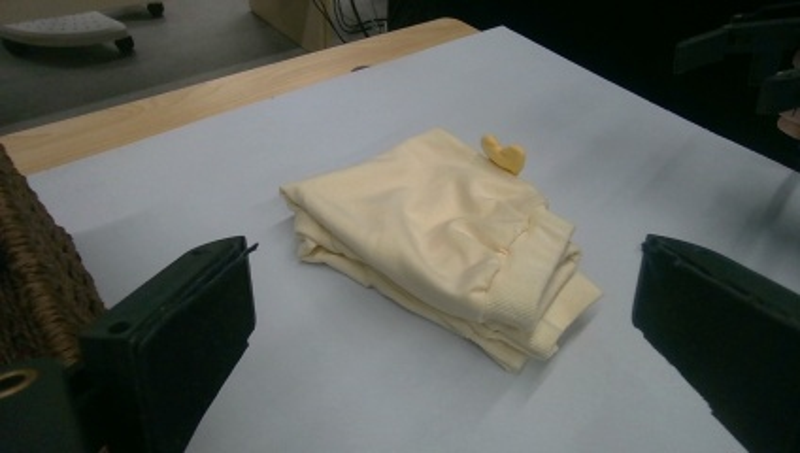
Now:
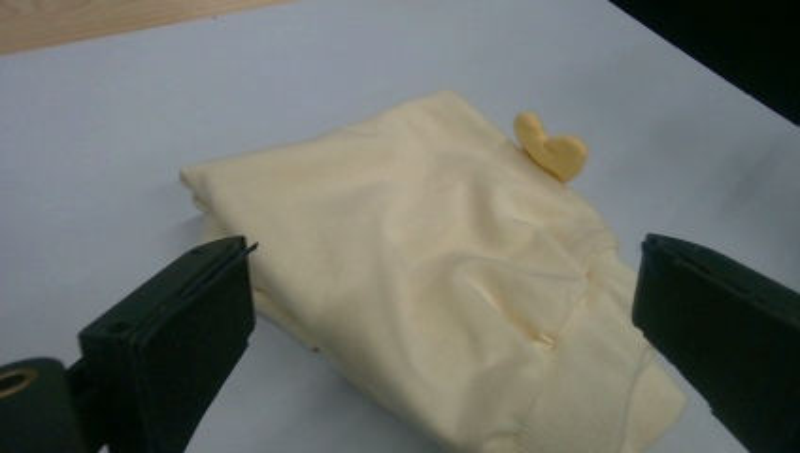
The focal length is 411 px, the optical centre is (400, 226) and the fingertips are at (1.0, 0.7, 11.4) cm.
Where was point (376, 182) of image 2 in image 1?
[396, 187]
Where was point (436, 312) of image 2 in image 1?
[441, 246]
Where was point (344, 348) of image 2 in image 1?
[391, 264]
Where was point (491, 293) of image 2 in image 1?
[471, 233]
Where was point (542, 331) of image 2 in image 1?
[500, 246]
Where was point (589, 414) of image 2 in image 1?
[526, 278]
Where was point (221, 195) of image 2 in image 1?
[309, 197]
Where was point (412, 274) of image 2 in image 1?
[425, 233]
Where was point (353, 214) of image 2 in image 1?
[386, 203]
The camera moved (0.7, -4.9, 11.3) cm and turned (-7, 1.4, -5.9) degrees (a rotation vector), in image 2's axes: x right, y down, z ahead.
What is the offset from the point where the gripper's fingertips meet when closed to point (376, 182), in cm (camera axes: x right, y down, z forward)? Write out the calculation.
Match in image 1: (396, 187)
Lens distortion: small
Corrected for the turn = (396, 187) rotated by (7, -1.4, 5.9) degrees = (393, 135)
Parallax in y = 135 - 182 = -47 px
Pixels from centre = 135 - 226 = -91 px
Depth = (focal length * move down - pixels from centre * move ahead) / parallax = (411 * (-4.9) - (-91) * 11.3) / (-47) = (-2013.9 - (-1028.3)) / (-47) = -985.6 / (-47) = 21.0 cm
Right of the camera = (x - centre x) * depth / focal length = (376 - 400) * 21.0 / 411 = -1.2 cm
Down from the camera = (y - centre y) * depth / focal length = (182 - 226) * 21.0 / 411 = -2.2 cm
Offset = (right, down, depth) - fingertips = (-1.2, -2.2, 21.0) - (1.0, 0.7, 11.4) = (-2.2, -2.9, 9.6) cm
Is that point where the fingertips would close? no
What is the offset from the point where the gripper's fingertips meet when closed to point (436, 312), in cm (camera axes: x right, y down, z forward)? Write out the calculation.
Match in image 1: (441, 246)
Lens distortion: small
Corrected for the turn = (441, 246) rotated by (7, -1.4, 5.9) degrees = (431, 199)
Parallax in y = 199 - 312 = -113 px
Pixels from centre = 199 - 226 = -27 px
Depth = (focal length * move down - pixels from centre * move ahead) / parallax = (411 * (-4.9) - (-27) * 11.3) / (-113) = (-2013.9 - (-305.1)) / (-113) = -1708.8 / (-113) = 15.1 cm
Right of the camera = (x - centre x) * depth / focal length = (436 - 400) * 15.1 / 411 = 1.3 cm
Down from the camera = (y - centre y) * depth / focal length = (312 - 226) * 15.1 / 411 = 3.2 cm
Offset = (right, down, depth) - fingertips = (1.3, 3.2, 15.1) - (1.0, 0.7, 11.4) = (0.3, 2.5, 3.7) cm
Is that point where the fingertips would close? no
